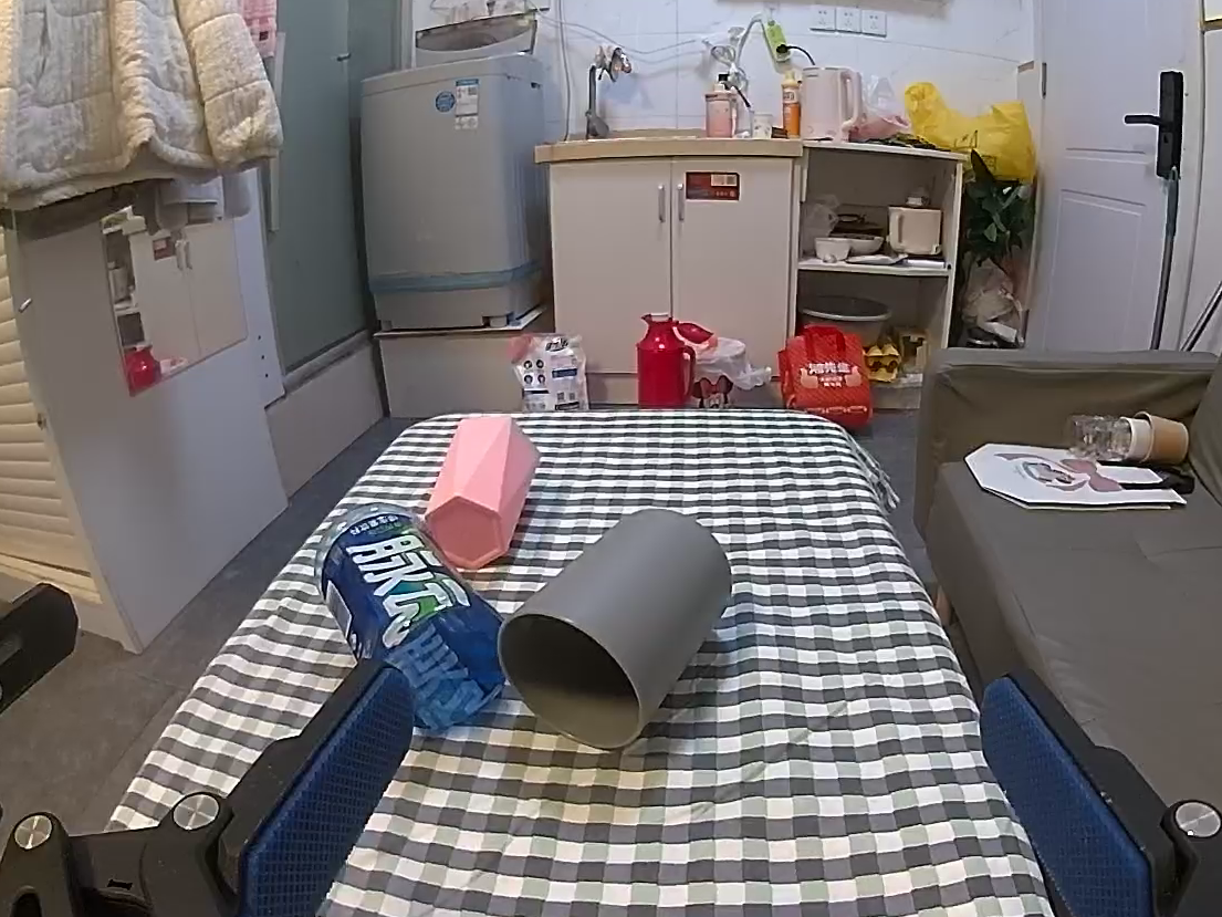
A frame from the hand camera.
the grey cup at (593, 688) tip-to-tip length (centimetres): 11.3
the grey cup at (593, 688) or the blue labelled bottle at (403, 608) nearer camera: blue labelled bottle
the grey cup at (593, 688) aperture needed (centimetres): 6.5
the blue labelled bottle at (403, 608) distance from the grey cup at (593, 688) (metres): 0.094
